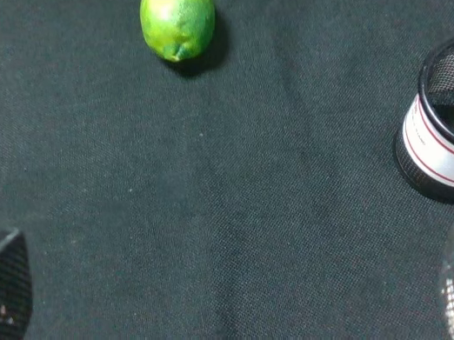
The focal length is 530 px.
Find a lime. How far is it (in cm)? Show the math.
Location: (176, 15)
Edges: (139, 15), (216, 15)
Size in pixels = 216 - 139 = 77 px
Real size ≈ 6.3 cm
Depth = focal length * real size / size in pixels = 530 * 6.3 / 77 = 43.4 cm
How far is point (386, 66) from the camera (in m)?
0.45
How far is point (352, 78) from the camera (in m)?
0.45
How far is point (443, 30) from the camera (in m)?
0.46
